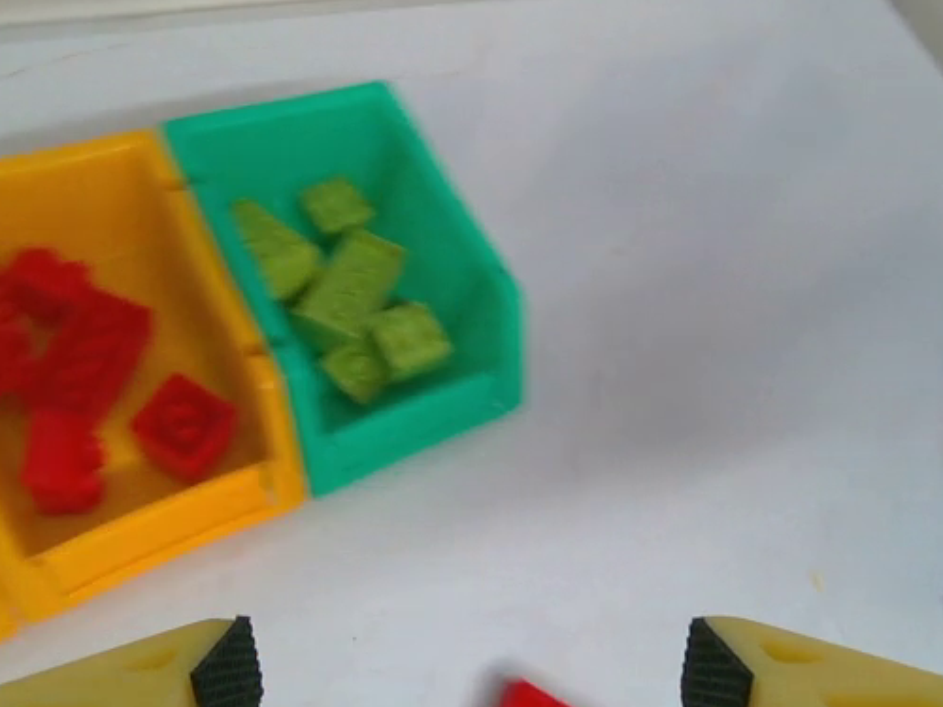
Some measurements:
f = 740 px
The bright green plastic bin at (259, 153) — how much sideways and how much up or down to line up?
10 centimetres to the left, then 1 centimetre up

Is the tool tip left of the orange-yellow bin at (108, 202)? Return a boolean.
false

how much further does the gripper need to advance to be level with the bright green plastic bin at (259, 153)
approximately 32 centimetres

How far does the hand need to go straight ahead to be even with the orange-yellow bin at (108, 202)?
approximately 27 centimetres

